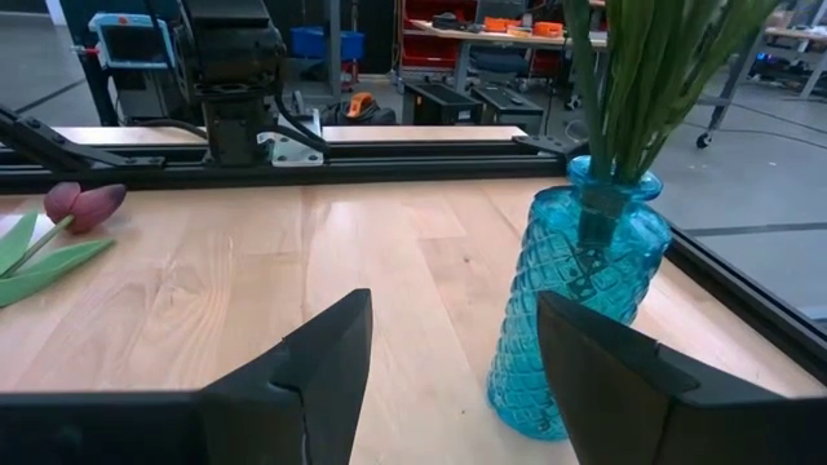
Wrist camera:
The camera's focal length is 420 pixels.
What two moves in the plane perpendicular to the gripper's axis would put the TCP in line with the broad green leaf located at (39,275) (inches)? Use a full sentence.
Aligning the claw with the broad green leaf located at (39,275) in the end effector's frame takes 9.9in to the left and 2.5in down.
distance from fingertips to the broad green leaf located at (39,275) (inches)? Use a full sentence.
The Euclidean distance from the gripper fingertips to the broad green leaf located at (39,275) is 11.7in.
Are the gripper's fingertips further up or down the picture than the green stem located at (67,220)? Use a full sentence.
The gripper's fingertips are further down in the picture.
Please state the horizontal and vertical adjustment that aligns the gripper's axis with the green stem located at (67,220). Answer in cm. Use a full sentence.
Aligning the claw with the green stem located at (67,220) in the gripper's own frame takes 26.9cm to the left and 4.2cm down.
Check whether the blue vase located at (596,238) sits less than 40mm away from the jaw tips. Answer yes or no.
No
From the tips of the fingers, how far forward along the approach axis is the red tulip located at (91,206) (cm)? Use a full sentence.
Along the tool axis, the red tulip located at (91,206) sits beyond the tool tip by 20.5cm.
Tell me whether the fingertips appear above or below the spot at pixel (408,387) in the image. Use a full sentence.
In the image, the fingertips are above the spot at pixel (408,387).
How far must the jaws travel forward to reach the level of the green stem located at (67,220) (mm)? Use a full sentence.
The approach depth from the fingertips to the green stem located at (67,220) is about 193mm.
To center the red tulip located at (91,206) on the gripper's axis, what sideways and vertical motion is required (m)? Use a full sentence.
The sideways and vertical offset from the gripper's axis to the red tulip located at (91,206) is 0.258m to the left and 0.034m down.
